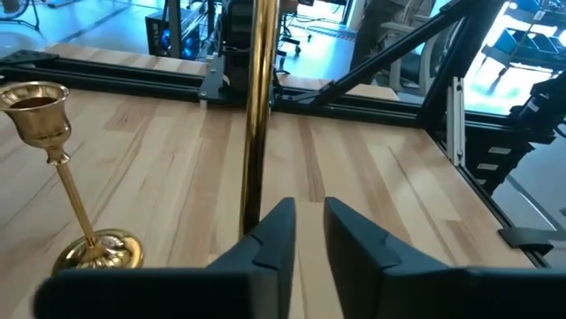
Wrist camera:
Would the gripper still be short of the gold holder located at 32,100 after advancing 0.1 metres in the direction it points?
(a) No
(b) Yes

a

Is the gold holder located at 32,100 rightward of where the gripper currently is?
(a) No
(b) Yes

a

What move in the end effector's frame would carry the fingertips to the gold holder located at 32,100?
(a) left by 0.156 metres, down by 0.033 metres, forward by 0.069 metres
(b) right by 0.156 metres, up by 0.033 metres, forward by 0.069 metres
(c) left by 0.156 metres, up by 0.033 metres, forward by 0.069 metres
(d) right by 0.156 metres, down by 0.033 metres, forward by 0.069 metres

c

